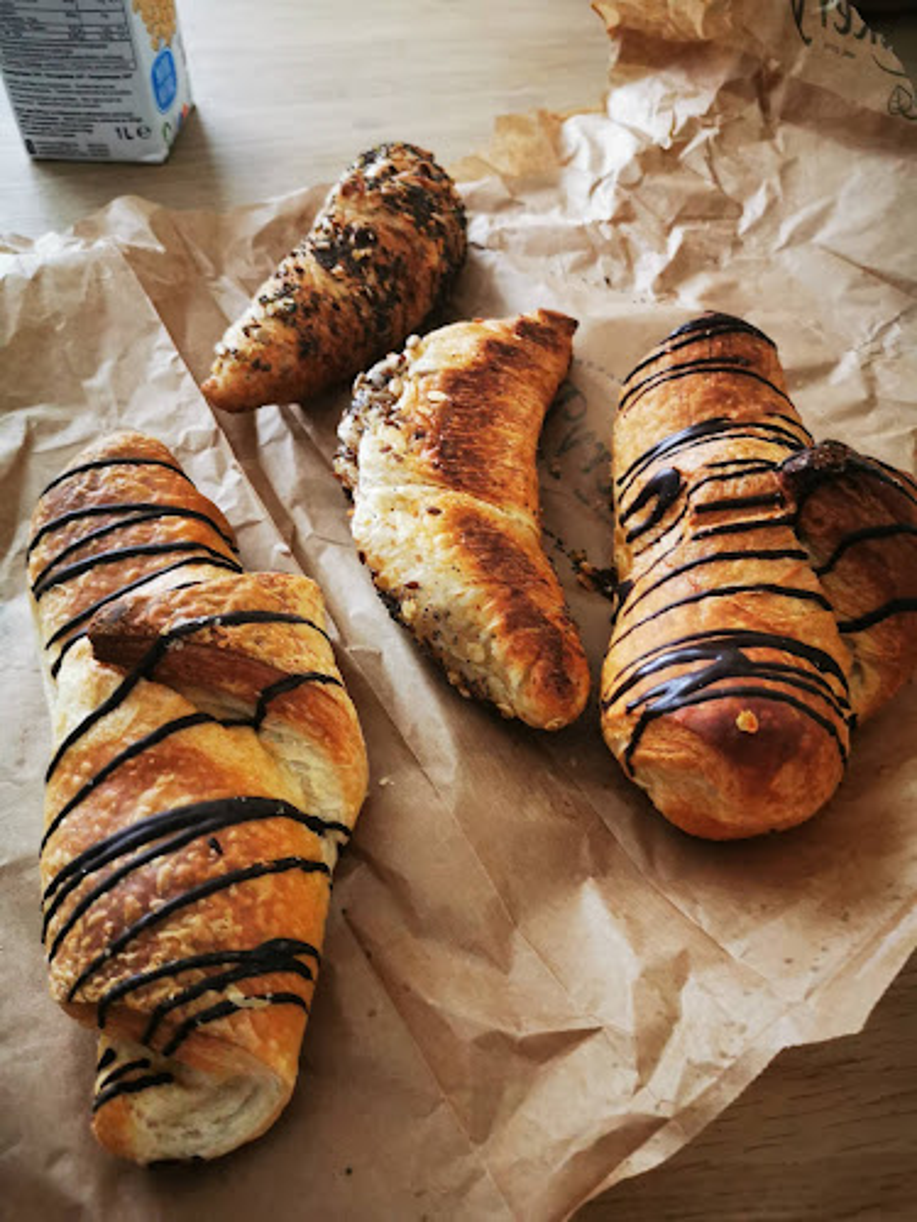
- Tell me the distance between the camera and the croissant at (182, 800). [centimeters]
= 29.7
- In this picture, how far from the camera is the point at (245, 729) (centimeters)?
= 31.6
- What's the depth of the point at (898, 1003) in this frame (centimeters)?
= 30.4
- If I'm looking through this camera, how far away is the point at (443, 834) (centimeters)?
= 33.0
